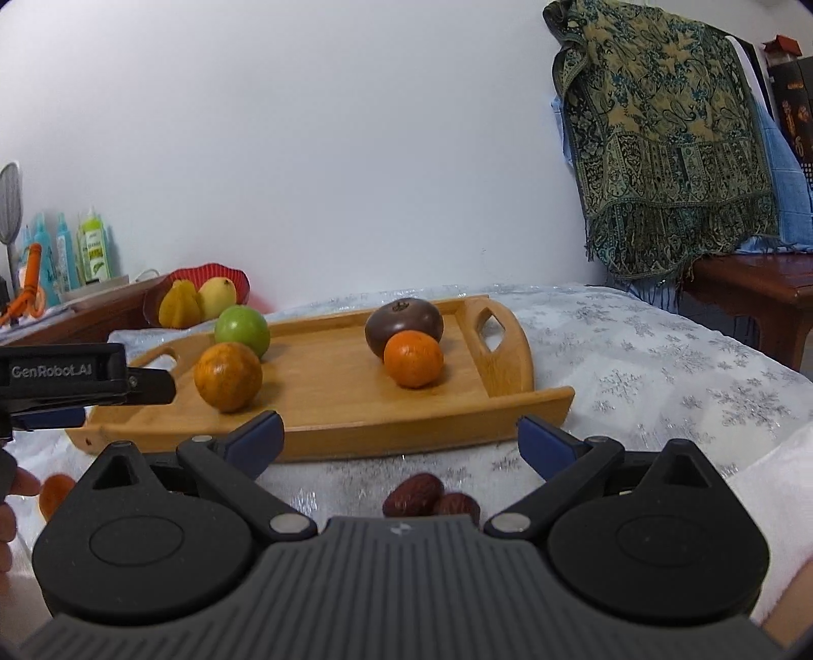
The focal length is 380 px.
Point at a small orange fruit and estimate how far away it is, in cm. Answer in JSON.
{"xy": [413, 356], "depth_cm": 26.0}
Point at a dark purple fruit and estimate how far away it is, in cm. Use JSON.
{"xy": [402, 315], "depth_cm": 30.9}
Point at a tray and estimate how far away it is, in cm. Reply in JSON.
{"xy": [337, 402], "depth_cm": 26.7}
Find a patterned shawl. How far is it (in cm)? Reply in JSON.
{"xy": [661, 127], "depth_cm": 57.8}
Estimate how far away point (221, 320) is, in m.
0.354
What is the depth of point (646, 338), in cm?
31.6
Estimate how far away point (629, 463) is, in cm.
7.9
